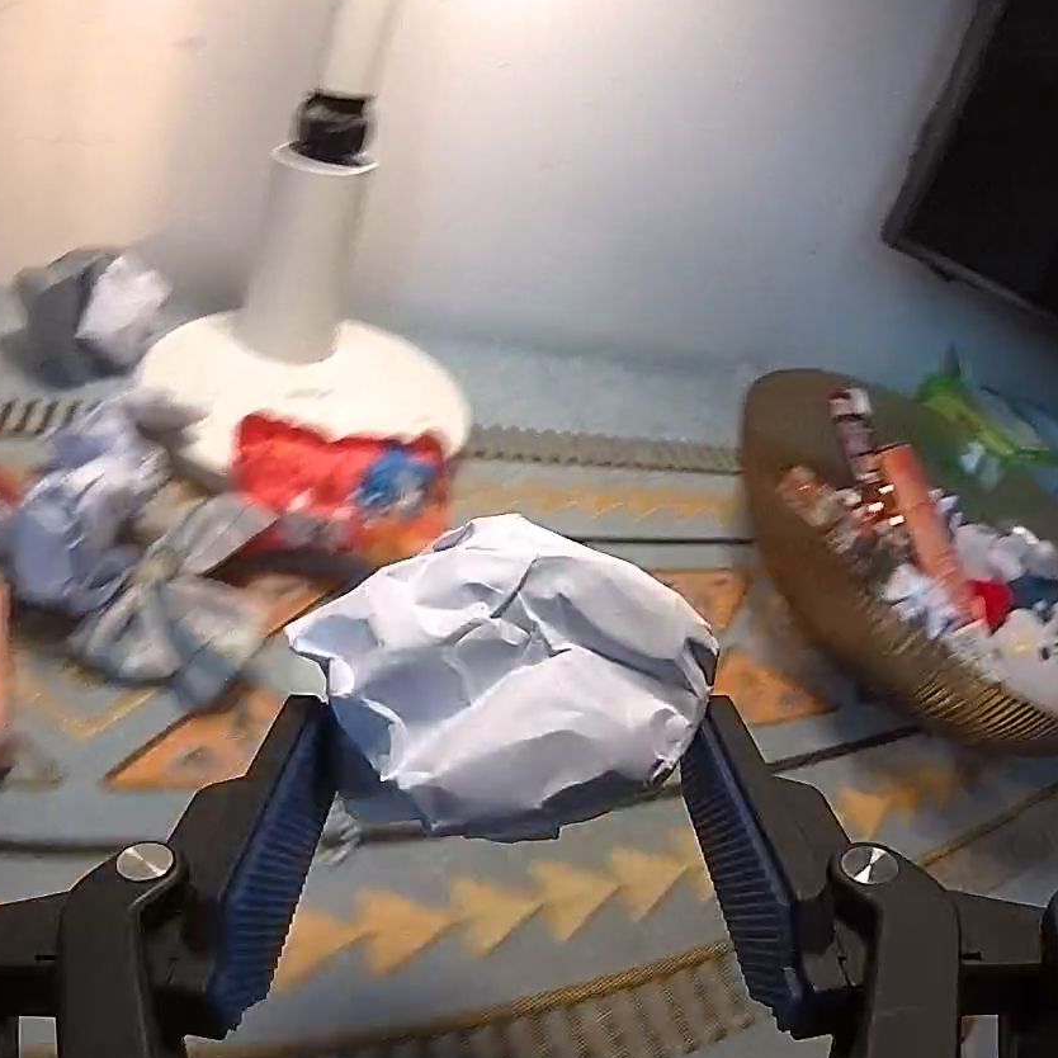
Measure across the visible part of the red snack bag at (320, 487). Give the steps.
True size ≈ 8.3 cm
Edge pixels: (232, 478), (446, 502)
Apparent size = √((446 − 232)² + (502 − 478)²) = 215 px
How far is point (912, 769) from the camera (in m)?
0.298
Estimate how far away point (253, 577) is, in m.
0.278
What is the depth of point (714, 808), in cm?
10.2
